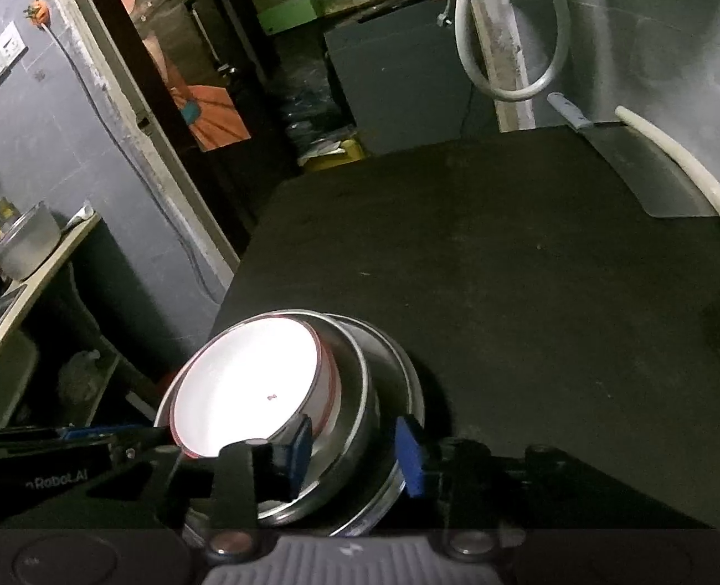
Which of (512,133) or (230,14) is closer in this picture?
(512,133)

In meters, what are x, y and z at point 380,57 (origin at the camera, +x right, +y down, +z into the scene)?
(0.052, -0.593, 0.917)

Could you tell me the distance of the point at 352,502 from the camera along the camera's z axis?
160 mm

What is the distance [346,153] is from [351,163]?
1.129 meters

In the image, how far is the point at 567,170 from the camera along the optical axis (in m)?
0.356

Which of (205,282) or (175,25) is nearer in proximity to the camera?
(205,282)

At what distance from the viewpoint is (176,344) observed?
3.887 ft

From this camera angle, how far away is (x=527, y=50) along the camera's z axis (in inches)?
22.05

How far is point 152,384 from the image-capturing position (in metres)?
1.159

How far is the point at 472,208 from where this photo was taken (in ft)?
1.173

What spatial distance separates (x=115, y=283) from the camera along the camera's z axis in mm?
1019

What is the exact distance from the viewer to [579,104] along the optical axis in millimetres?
566

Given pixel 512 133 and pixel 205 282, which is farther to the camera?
pixel 205 282

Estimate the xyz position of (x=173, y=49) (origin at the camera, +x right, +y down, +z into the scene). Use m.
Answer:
(-0.704, -0.954, 1.271)

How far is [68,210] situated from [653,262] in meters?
1.154

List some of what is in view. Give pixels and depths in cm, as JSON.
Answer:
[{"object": "steel bowl", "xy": [348, 411], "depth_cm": 16.4}, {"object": "white handle", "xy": [677, 154], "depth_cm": 30.6}, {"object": "black table", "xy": [514, 272], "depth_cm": 28.4}, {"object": "wider steel plate", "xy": [404, 378], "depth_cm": 19.4}]

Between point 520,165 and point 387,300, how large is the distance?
213 mm

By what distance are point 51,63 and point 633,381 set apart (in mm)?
1057
